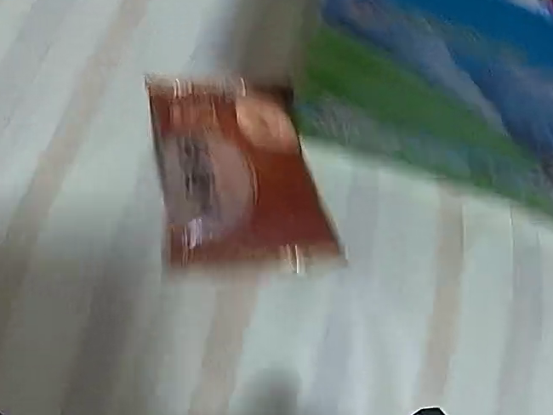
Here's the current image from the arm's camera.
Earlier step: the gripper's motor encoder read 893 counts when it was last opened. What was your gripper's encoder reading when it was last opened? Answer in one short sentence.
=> The encoder read 893 counts.
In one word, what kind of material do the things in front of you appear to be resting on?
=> Fabric
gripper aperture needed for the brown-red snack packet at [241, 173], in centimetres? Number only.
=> 6
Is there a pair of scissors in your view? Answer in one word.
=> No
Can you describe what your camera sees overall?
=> The view is blurry and shows a small brownish-red packet lying on pale striped fabric. A larger item with blue and green colouring is partly visible at the upper right. A small bit of something black shows at the bottom edge.
